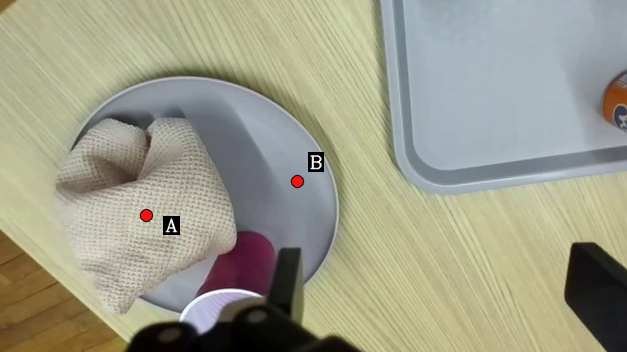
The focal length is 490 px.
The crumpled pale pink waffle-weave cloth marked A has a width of 13.5 centimetres.
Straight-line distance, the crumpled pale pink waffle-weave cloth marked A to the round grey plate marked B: 14.6 centimetres.
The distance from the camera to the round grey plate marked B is 48.7 centimetres.
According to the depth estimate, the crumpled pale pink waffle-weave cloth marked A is 40.5 centimetres from the camera.
